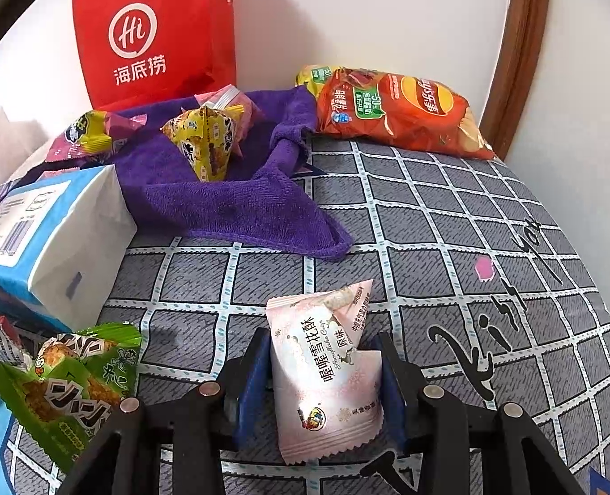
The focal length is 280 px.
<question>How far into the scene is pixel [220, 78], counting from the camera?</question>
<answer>31.5 cm.</answer>
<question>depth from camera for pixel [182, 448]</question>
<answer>4.9 cm.</answer>
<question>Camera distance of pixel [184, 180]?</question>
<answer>20.4 cm.</answer>
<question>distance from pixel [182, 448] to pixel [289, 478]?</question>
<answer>5.3 cm.</answer>
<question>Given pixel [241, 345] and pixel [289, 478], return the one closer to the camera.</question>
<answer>Pixel [289, 478].</answer>
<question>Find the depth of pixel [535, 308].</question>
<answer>12.3 cm.</answer>
